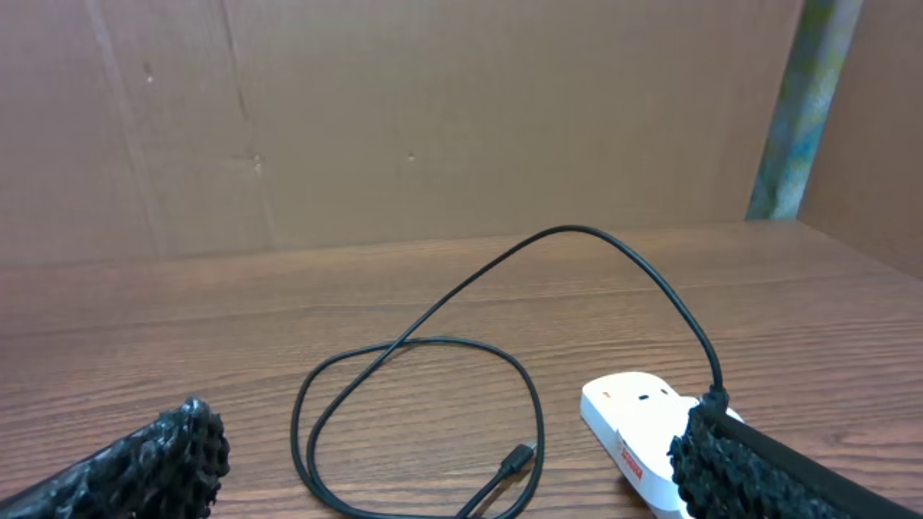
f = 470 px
> Report fingertip-to-white adapter range.
26.0 centimetres
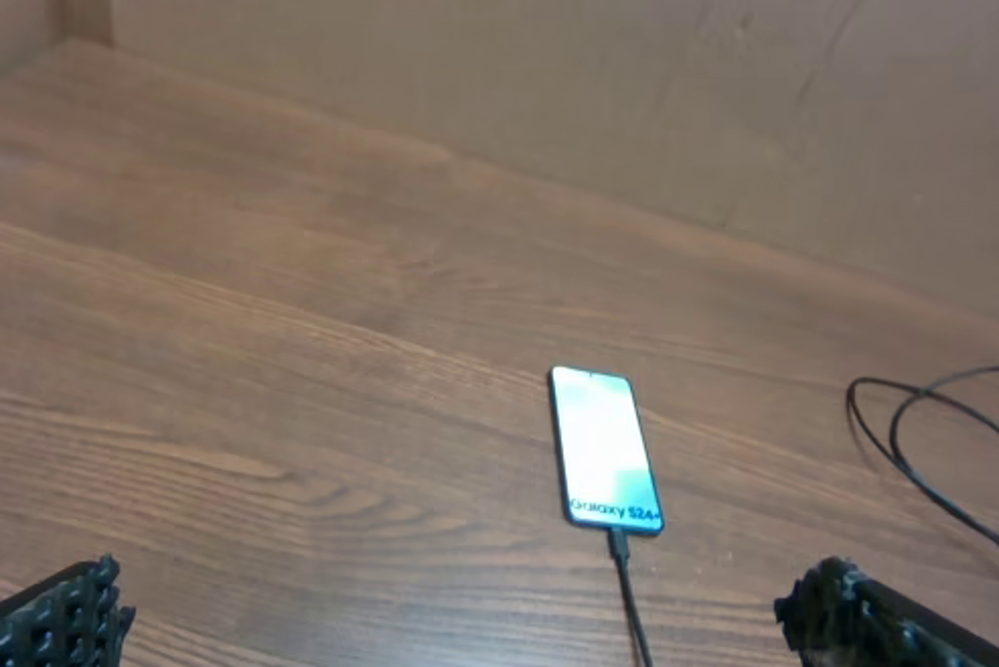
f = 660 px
> Report fingertip-to-phone range.
43.0 centimetres
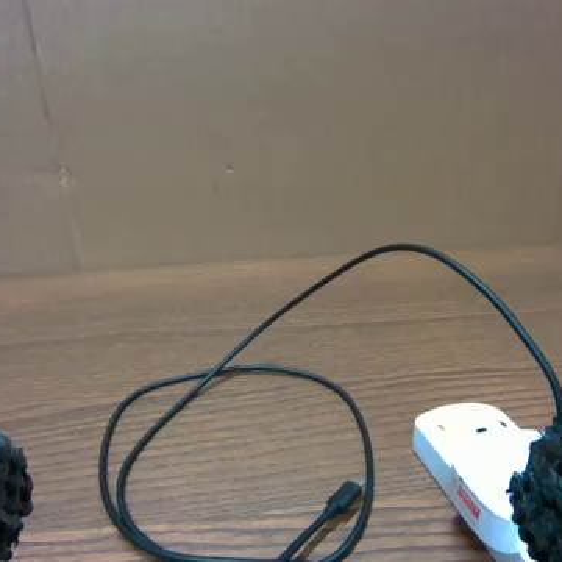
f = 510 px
> Report fingertip-to-white adapter range.
25.9 centimetres
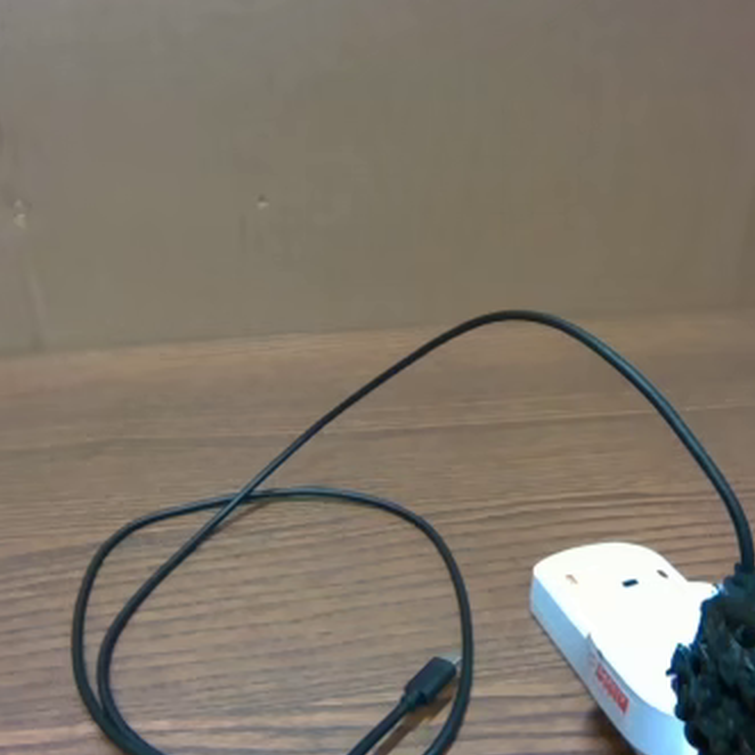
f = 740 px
> Report fingertip-to-white adapter range.
26.1 centimetres
